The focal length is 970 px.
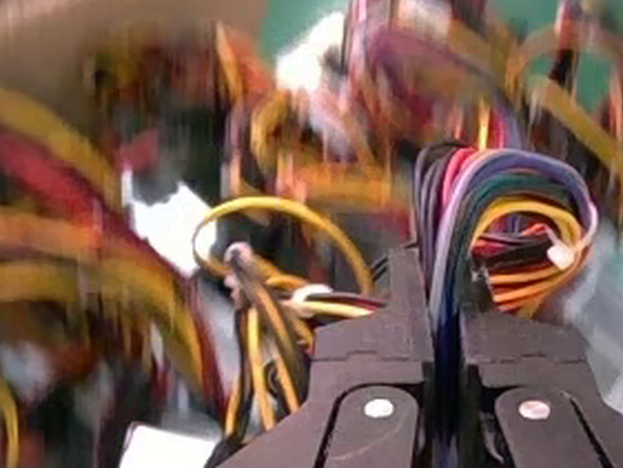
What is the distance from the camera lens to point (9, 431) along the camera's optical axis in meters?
0.41

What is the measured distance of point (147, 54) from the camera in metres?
0.50

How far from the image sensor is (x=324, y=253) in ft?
1.52

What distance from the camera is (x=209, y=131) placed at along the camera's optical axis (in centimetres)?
49.5

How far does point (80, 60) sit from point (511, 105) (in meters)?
0.23

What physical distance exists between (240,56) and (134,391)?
173mm

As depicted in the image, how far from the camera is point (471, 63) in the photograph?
19.68 inches

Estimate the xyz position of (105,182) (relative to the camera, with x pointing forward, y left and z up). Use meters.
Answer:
(0.421, 0.087, 0.021)

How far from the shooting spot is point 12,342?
416 millimetres

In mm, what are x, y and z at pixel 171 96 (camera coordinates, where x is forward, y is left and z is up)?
(494, 69, 68)

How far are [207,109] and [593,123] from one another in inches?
7.77

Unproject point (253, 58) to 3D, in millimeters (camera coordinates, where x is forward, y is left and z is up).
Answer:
(486, 28, 86)

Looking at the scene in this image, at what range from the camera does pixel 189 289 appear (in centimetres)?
40.0

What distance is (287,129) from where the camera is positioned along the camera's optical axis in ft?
1.43

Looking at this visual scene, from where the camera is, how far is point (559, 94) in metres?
0.50
